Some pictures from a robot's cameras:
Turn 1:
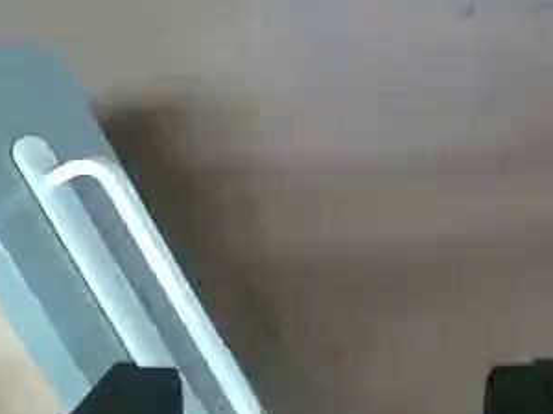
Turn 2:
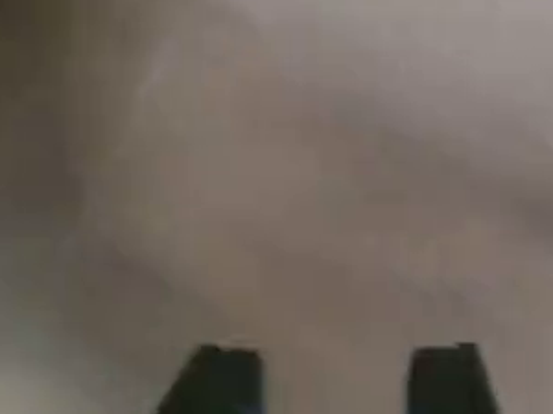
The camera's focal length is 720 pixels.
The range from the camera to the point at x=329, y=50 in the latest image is 0.400 metres.
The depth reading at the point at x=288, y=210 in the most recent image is 0.434 metres.
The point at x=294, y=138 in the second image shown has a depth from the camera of 0.420 metres.
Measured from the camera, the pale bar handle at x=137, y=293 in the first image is 0.381 metres away.
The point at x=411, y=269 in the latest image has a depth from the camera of 0.426 metres.
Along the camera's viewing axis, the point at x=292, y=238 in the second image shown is 0.438 metres out.
